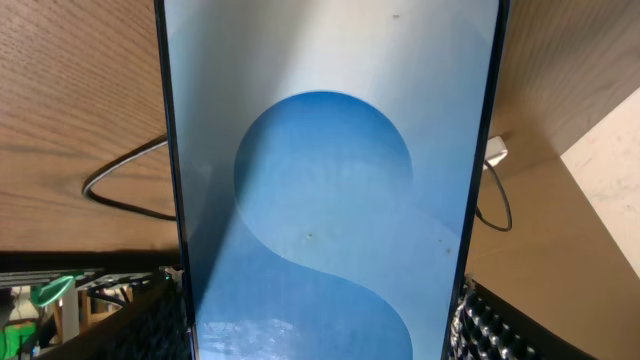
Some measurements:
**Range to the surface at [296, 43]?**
68 mm

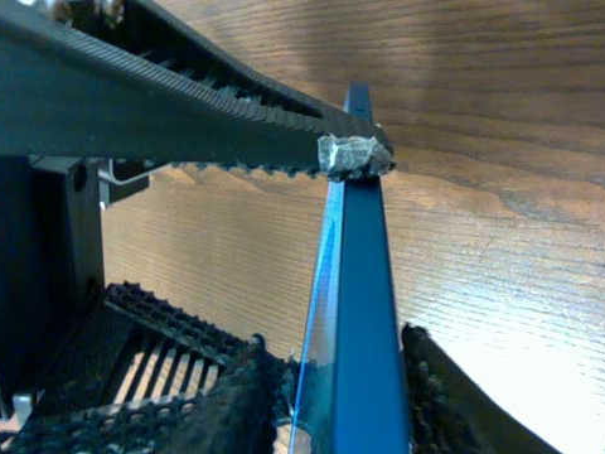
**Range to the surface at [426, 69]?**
228 mm

